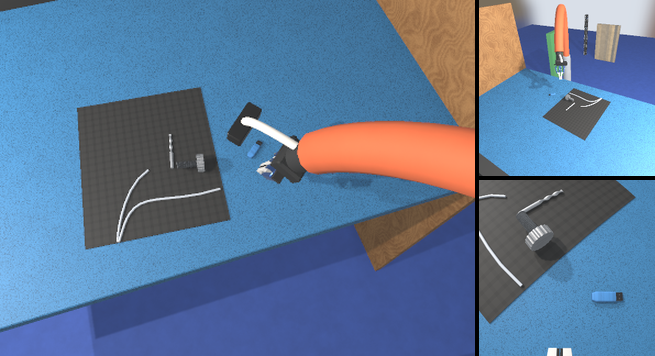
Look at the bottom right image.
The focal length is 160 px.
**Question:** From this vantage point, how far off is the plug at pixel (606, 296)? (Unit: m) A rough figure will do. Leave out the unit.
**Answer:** 0.21

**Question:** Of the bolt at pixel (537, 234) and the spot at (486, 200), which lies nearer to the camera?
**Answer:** bolt at pixel (537, 234)

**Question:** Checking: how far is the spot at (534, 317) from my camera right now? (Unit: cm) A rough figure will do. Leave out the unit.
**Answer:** 20

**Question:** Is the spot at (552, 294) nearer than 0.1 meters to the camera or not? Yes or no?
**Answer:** no

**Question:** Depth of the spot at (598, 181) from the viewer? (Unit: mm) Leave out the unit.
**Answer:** 277

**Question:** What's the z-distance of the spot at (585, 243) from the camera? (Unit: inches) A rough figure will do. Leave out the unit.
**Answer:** 9

